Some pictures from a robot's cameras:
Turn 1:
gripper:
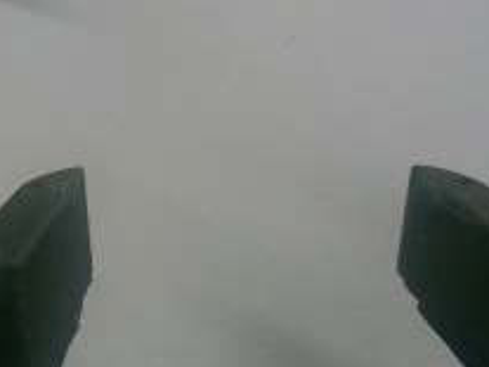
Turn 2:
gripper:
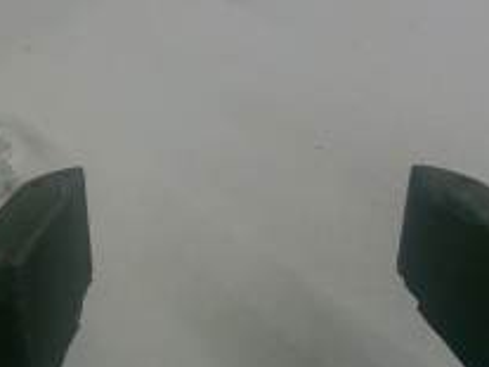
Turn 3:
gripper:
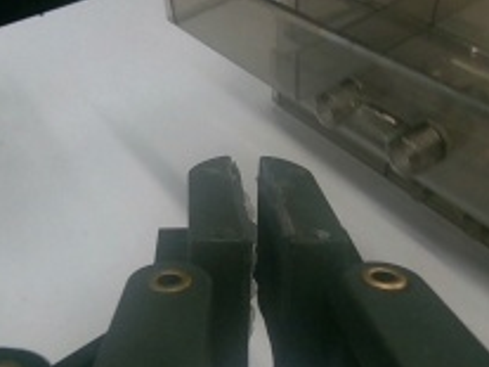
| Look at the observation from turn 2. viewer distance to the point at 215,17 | 201 mm |
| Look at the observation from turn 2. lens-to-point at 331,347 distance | 127 mm |
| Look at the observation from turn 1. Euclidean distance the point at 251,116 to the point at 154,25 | 72 mm |
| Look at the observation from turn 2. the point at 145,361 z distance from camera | 124 mm |
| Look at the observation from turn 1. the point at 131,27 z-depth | 230 mm |
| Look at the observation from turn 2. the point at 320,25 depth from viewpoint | 198 mm |
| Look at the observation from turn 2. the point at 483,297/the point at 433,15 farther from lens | the point at 433,15 |
